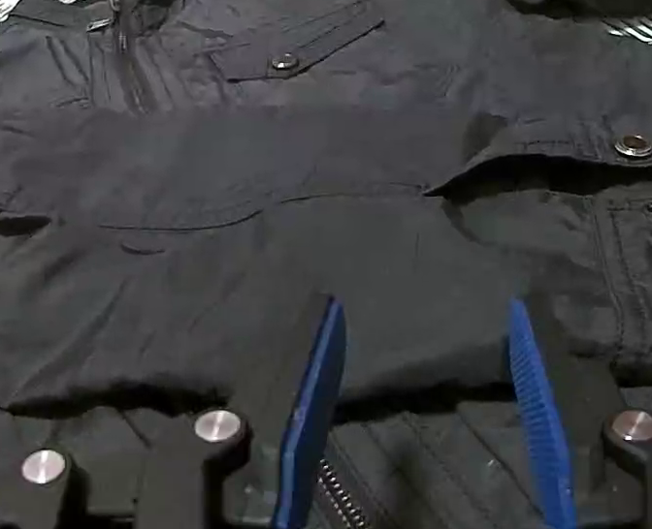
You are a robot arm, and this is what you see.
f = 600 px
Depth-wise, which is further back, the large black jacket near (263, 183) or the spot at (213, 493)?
large black jacket near (263, 183)
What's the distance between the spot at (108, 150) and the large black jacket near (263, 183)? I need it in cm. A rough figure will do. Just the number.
9
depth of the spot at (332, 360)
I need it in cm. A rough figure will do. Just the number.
11
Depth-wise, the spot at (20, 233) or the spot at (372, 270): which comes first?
spot at (372, 270)
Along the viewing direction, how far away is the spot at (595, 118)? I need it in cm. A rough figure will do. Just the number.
23
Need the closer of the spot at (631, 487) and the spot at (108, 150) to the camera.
spot at (631, 487)
